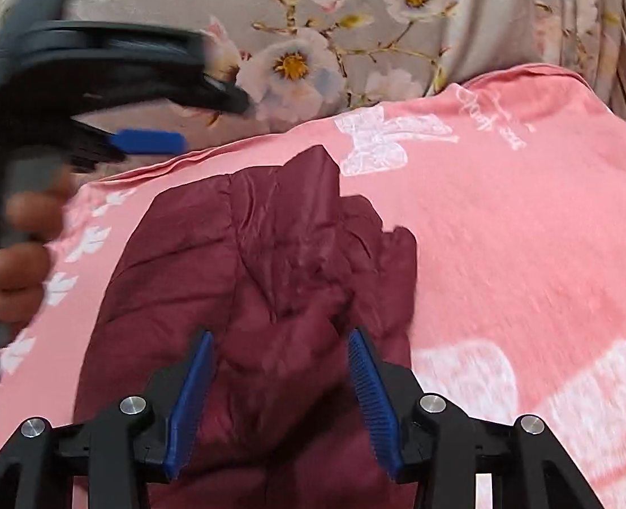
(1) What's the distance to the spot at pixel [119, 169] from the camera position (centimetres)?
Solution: Around 75.2 centimetres.
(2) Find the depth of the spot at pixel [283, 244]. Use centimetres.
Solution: Around 24.4 centimetres.
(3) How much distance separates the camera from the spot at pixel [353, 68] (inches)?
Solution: Around 26.2 inches.
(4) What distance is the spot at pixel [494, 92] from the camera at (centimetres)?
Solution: Around 61.6 centimetres.
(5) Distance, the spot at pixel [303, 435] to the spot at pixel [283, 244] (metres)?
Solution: Around 0.128 metres.
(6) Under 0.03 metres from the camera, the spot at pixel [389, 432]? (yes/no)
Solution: No.
